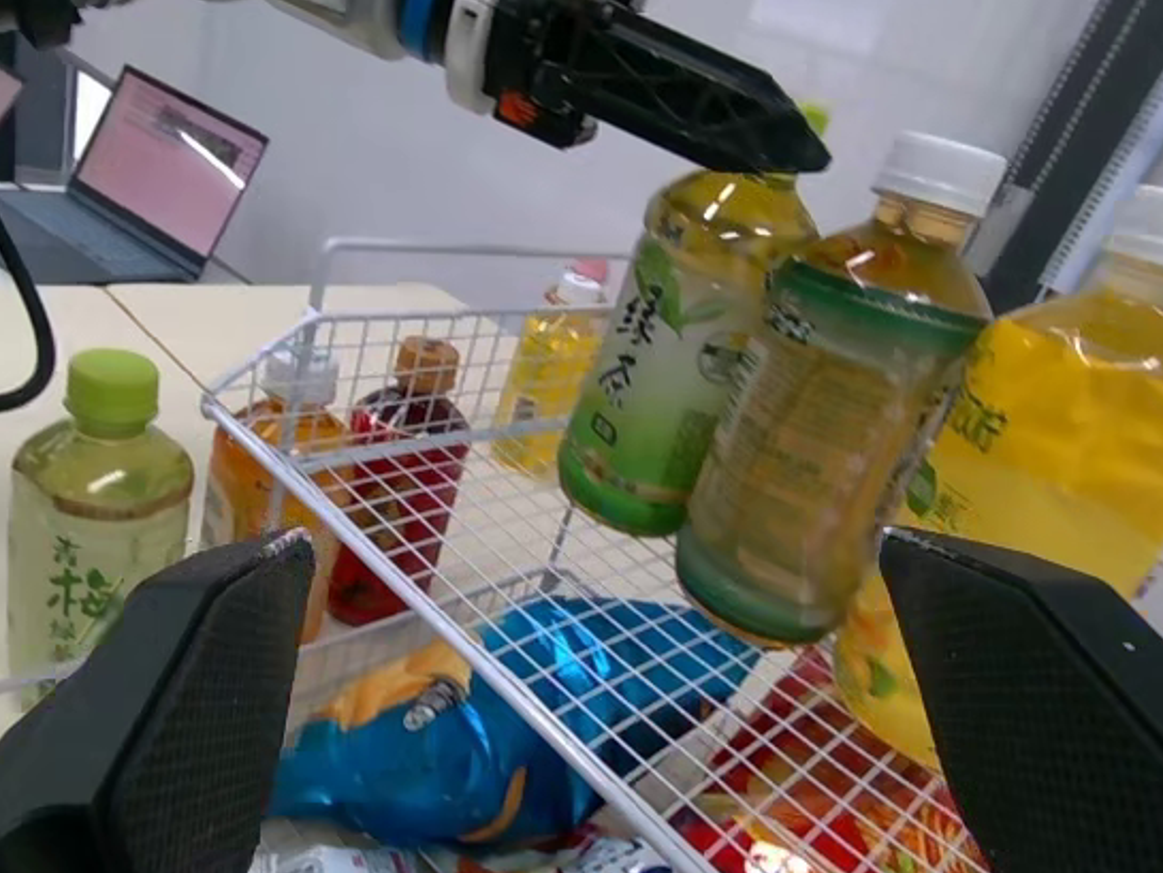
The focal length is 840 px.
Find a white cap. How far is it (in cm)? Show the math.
Position in the image: (929, 169)
Edge pixels: (886, 159), (996, 187)
Span in pixels = sqrt((996 - 886)^2 + (187 - 159)^2) = 114 px
Physical span: about 2.9 cm
Distance from the camera = focal length * physical span / span in pixels = 840 * 2.9 / 114 = 21.4 cm
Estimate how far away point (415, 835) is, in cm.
28.2
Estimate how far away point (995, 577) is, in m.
0.08
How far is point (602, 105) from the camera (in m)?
0.26
